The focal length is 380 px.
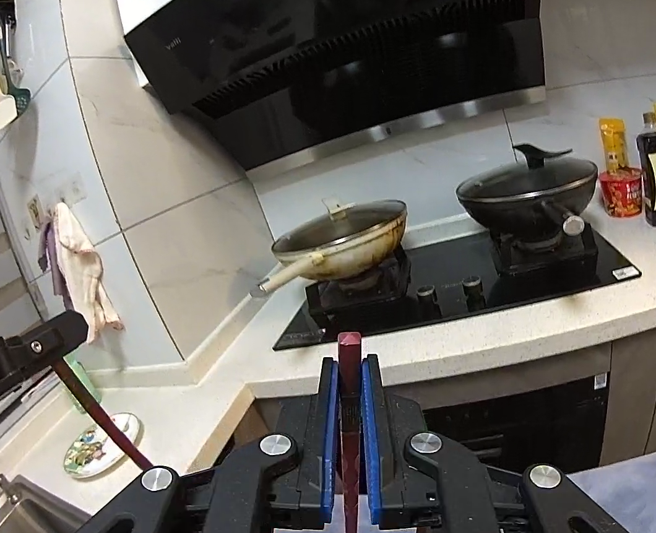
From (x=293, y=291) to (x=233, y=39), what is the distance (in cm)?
70.5

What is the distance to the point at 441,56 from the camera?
0.79 meters

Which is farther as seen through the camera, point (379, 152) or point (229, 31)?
point (379, 152)

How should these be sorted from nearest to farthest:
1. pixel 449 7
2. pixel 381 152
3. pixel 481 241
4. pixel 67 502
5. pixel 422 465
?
1. pixel 422 465
2. pixel 67 502
3. pixel 449 7
4. pixel 481 241
5. pixel 381 152

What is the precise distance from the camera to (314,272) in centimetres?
78.2

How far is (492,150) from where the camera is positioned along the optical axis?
38.17 inches

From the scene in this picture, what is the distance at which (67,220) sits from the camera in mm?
684

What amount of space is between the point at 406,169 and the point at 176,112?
2.151 feet

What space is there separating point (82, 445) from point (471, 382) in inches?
30.99

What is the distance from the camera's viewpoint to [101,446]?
0.61m

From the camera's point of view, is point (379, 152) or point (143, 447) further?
point (379, 152)

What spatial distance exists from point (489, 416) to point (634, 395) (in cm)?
29.9

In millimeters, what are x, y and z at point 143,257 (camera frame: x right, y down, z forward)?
(-378, -20, 721)

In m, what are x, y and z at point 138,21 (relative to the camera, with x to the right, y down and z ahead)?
(-0.450, -0.568, 0.678)

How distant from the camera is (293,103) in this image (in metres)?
0.93

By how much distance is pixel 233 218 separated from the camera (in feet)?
3.51

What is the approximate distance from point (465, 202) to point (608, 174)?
18.60 inches

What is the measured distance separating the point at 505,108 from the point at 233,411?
37.94 inches

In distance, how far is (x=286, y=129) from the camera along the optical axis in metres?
0.99

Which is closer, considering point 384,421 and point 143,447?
point 384,421

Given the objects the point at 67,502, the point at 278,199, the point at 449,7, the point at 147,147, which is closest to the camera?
the point at 67,502

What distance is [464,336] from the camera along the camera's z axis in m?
0.61

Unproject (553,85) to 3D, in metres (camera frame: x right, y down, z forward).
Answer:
(0.617, -0.510, 0.846)
